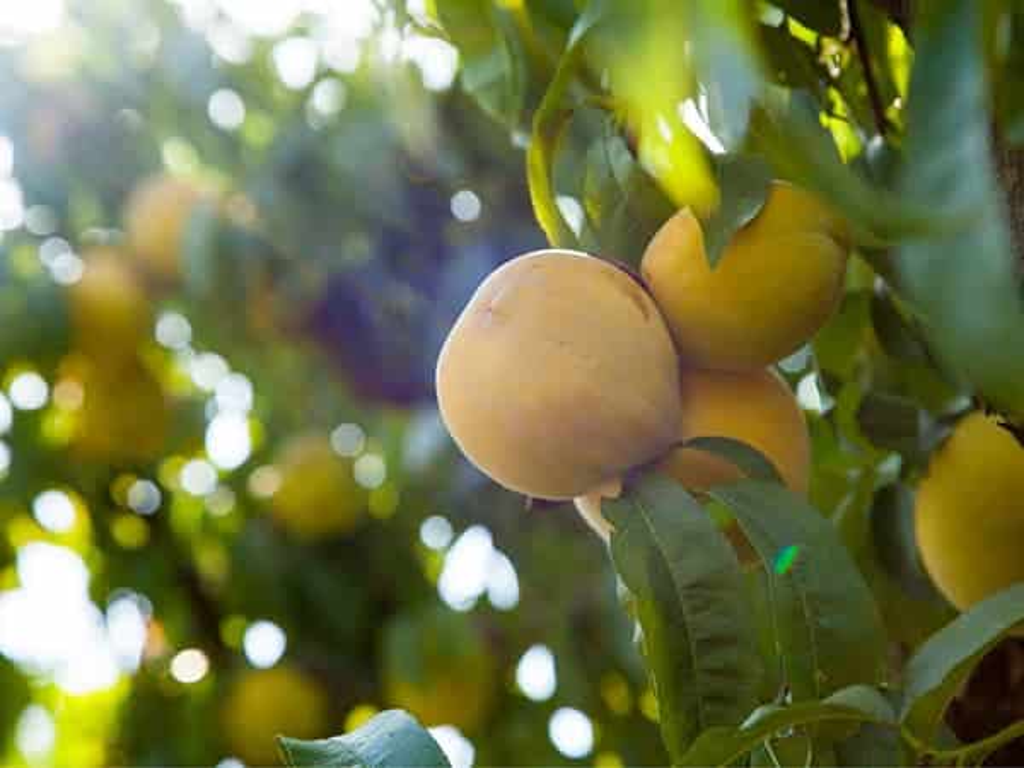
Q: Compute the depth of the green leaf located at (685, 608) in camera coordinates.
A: The depth is 0.68 meters.
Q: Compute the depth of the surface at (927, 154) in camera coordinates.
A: The depth is 0.51 meters.
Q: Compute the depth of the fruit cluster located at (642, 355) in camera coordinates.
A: The depth is 0.74 meters.
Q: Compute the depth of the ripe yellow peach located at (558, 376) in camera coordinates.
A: The depth is 0.72 meters.
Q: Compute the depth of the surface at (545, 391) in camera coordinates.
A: The depth is 0.72 meters.
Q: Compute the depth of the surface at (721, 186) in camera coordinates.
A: The depth is 0.72 meters.
